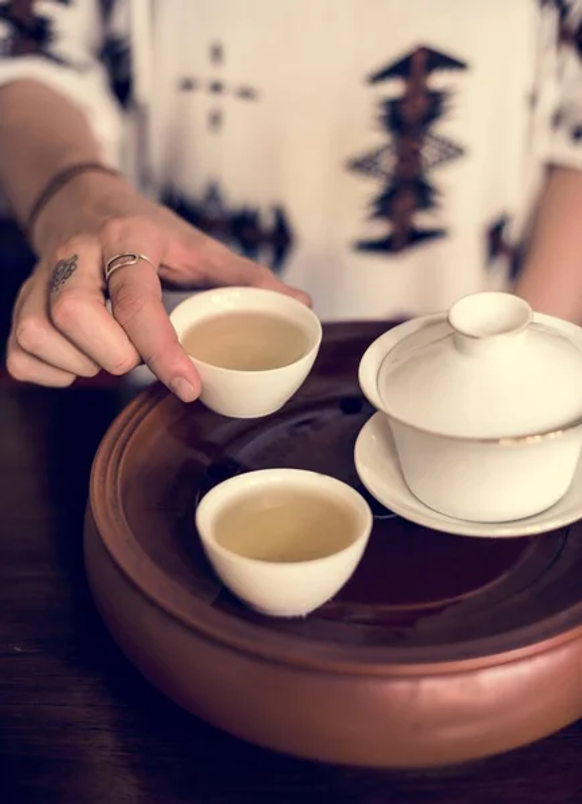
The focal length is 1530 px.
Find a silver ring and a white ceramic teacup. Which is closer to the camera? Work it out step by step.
Silver ring: at (124, 263), depth ≈ 67.3 cm
White ceramic teacup: at (276, 575), depth ≈ 53.1 cm
Depths: 53.1 < 67.3
Closer to the camera: white ceramic teacup
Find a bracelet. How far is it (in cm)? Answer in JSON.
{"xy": [61, 185], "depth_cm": 75.9}
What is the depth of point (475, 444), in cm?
55.4
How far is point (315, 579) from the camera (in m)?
0.536
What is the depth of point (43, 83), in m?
0.840
